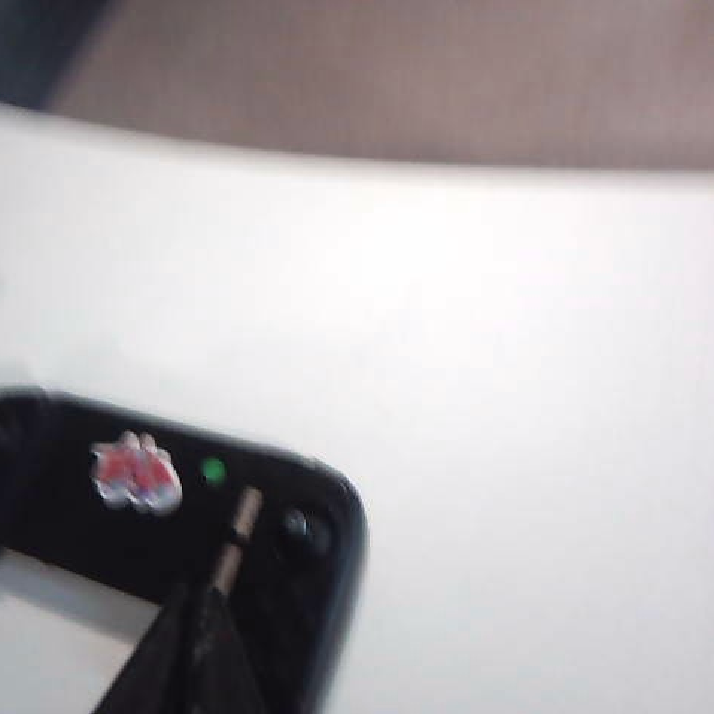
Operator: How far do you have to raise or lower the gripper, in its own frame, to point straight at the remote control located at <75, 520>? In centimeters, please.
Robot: 15.5 down
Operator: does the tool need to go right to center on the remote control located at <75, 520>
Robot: Nope.
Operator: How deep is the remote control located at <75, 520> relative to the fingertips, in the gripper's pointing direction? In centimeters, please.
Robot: 17.0
